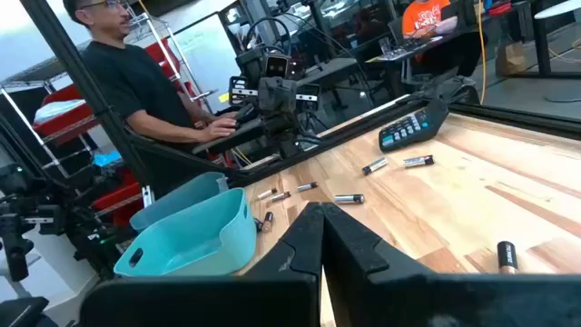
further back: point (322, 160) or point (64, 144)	Point (64, 144)
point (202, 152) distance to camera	1.258 m
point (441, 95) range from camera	0.651 m
